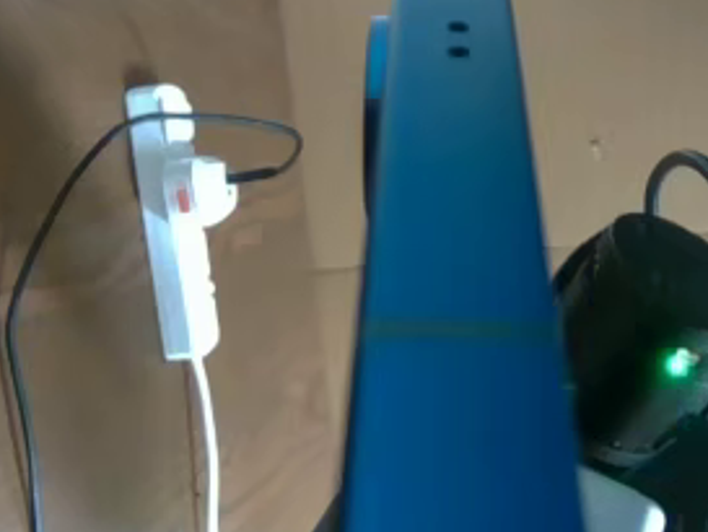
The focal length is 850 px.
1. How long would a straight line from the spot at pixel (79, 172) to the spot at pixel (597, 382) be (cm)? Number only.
40.8
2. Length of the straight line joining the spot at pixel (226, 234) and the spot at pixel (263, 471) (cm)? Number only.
23.2
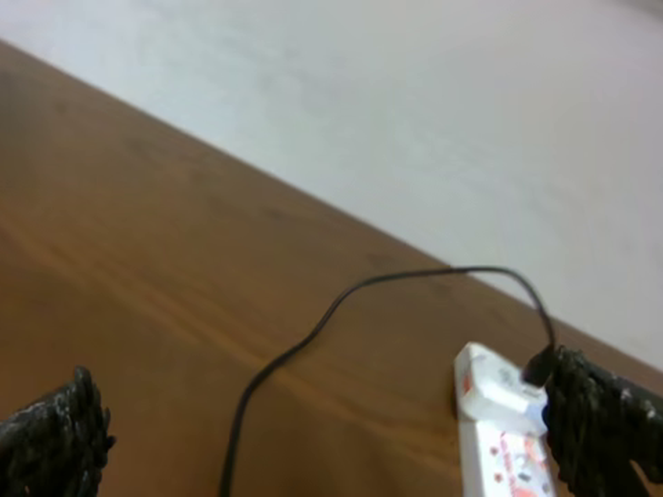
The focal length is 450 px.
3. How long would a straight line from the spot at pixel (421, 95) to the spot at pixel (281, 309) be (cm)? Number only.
33.2
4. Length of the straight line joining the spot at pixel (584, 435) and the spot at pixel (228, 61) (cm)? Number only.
61.0
